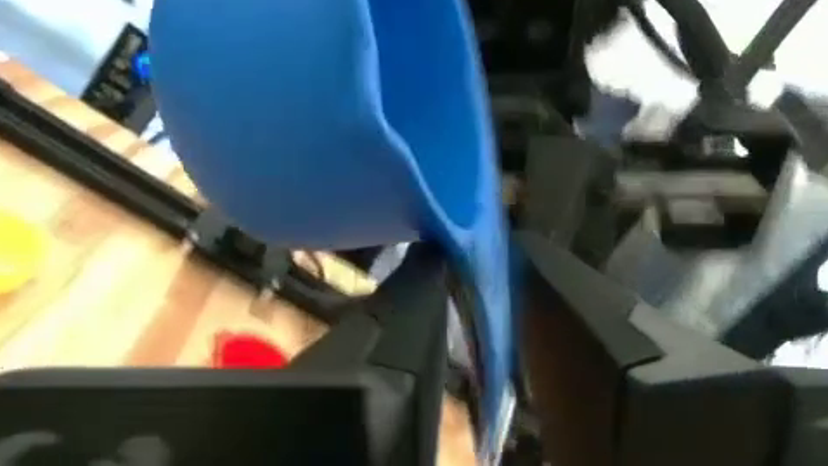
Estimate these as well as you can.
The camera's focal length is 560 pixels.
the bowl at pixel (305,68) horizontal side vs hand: Left
